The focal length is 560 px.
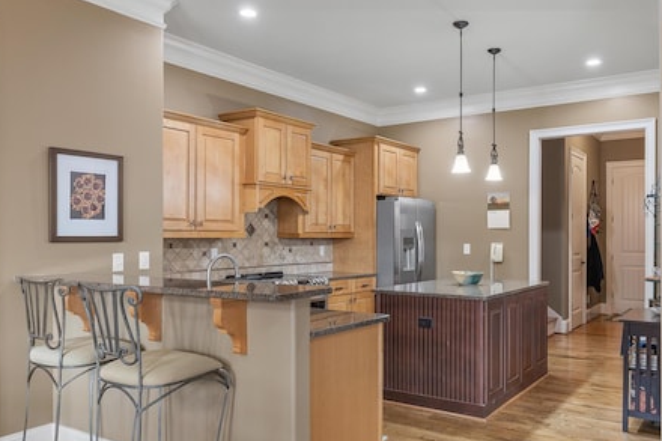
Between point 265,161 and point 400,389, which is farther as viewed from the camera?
point 265,161

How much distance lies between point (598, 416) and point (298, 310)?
8.82 ft

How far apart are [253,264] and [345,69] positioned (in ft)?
6.87

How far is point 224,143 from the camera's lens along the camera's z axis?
4.89 metres

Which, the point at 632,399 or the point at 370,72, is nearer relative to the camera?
the point at 632,399

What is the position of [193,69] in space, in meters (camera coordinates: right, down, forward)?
(-1.17, -1.29, 5.02)

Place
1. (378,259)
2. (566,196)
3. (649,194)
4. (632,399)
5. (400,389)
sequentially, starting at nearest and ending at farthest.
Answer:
1. (632,399)
2. (400,389)
3. (649,194)
4. (378,259)
5. (566,196)

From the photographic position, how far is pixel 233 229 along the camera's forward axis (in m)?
4.91

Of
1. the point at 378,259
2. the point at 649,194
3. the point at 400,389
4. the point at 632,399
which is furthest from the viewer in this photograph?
the point at 378,259

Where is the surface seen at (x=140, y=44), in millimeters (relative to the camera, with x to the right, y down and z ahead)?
(-1241, -1157, 3884)

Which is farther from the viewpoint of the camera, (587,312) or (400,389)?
(587,312)

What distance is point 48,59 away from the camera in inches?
135

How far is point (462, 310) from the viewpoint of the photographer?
3803 mm

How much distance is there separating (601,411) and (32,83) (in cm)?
425

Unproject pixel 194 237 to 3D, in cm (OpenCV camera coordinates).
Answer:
(-107, 14, 458)

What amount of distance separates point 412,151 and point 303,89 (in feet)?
5.19

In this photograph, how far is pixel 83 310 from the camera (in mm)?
3151

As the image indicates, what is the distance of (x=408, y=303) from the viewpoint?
406 centimetres

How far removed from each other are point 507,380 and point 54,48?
12.2ft

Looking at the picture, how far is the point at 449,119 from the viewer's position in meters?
6.65

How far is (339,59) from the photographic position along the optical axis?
518 cm

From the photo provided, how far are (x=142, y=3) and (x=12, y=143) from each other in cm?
127

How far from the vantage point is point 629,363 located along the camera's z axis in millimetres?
3458
